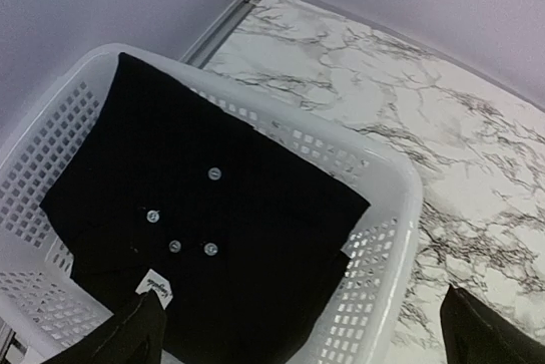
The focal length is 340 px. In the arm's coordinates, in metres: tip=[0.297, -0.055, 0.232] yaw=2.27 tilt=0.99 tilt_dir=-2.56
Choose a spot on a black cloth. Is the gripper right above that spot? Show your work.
Black cloth: at (279, 220)
Where the gripper would land: (267, 322)
Gap right in the image ≈ 0.009 m
Gap up in the image ≈ 0.093 m
Image right, in the arm's axes = (cos(yaw), sin(yaw)) = (cos(2.27), sin(2.27)) = (-0.644, 0.765)
Image up, in the arm's axes = (-sin(yaw), cos(yaw)) = (-0.765, -0.644)
Move = gap right × image right + gap up × image up = 0.009 × (-0.644, 0.765) + 0.093 × (-0.765, -0.644) = (-0.077, -0.053) m
New position = tip + move = (0.297, -0.055) + (-0.077, -0.053) = (0.220, -0.108) m
Distance to move = √((-0.077)² + (-0.053)²) = 0.093 m
Lined up (within 0.02 m)? 0.093 ≥ 0.02, so no
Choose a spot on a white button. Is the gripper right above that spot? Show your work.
White button: at (214, 172)
Where the gripper would land: (267, 322)
Gap right in the image ≈ -0.053 m
Gap up in the image ≈ 0.132 m
Image right, in the arm's axes = (cos(yaw), sin(yaw)) = (cos(2.27), sin(2.27)) = (-0.644, 0.765)
Image up, in the arm's axes = (-sin(yaw), cos(yaw)) = (-0.765, -0.644)
Move = gap right × image right + gap up × image up = -0.053 × (-0.644, 0.765) + 0.132 × (-0.765, -0.644) = (-0.067, -0.126) m
New position = tip + move = (0.297, -0.055) + (-0.067, -0.126) = (0.230, -0.181) m
Distance to move = √((-0.067)² + (-0.126)²) = 0.143 m
Lined up (within 0.02 m)? 0.143 ≥ 0.02, so no
